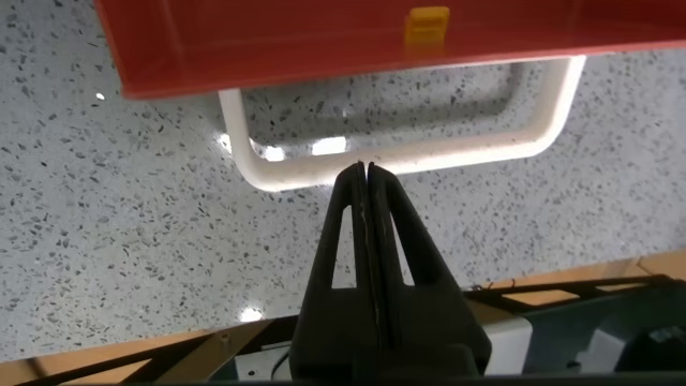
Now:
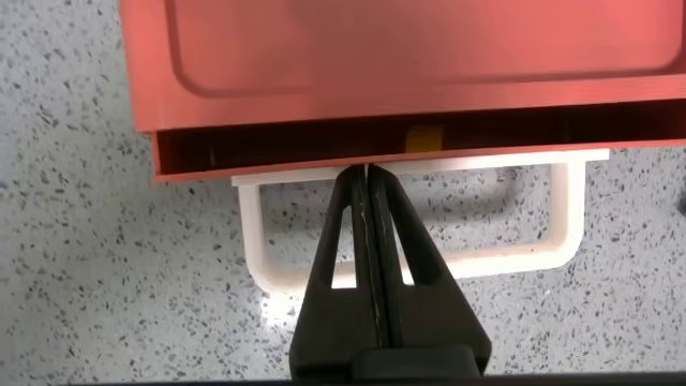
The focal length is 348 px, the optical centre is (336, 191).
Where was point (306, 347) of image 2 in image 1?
on the gripper
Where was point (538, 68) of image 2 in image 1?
out of view
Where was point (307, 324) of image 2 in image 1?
on the gripper
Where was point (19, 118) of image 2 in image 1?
out of view
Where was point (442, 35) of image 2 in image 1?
out of view
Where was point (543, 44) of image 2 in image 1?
out of view
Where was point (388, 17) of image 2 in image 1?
out of view
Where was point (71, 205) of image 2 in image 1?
out of view
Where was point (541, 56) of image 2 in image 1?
out of view
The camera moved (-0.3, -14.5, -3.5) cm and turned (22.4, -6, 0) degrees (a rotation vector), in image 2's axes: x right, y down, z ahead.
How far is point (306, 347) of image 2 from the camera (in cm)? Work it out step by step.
Same point in image 1: it moves with the camera, so can't triangulate
Depth ≈ 6.5 cm
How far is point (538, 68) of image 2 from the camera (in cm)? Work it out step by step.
Same point in image 1: out of view, so can't triangulate
Depth ≈ 10.9 cm
